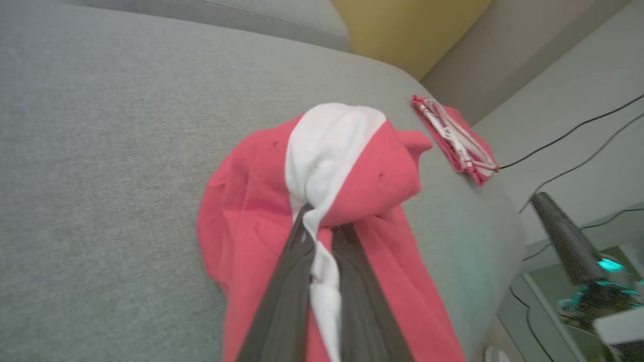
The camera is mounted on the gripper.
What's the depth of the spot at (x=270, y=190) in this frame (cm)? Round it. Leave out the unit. 10
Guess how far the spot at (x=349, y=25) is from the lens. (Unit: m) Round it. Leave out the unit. 0.66
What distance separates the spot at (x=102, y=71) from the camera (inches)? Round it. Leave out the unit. 7
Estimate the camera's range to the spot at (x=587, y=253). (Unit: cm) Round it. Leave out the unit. 19
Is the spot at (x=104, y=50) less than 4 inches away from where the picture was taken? no
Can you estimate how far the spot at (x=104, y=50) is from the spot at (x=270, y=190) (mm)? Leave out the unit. 218
